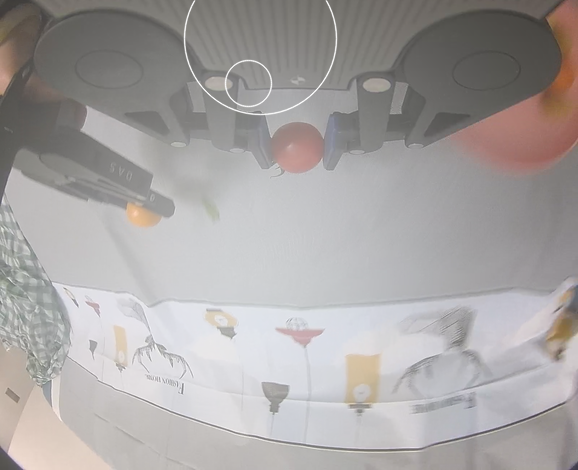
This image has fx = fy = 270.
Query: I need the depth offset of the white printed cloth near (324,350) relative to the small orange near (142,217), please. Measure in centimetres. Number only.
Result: 19.6
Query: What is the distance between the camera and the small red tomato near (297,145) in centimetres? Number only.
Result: 12.6
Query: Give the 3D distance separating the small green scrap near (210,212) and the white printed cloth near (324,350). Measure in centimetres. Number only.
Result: 29.5
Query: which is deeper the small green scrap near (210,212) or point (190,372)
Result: point (190,372)
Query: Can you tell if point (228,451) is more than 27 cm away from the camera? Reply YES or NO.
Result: YES.
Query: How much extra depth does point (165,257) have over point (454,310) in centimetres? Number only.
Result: 5.2
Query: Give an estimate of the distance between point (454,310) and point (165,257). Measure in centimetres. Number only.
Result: 43.7
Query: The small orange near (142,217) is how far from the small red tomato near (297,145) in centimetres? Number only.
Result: 18.2
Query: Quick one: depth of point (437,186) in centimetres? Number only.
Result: 23.5
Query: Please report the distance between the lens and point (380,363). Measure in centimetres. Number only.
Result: 40.5
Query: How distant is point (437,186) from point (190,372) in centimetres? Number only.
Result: 59.3
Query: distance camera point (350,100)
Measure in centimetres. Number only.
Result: 20.2
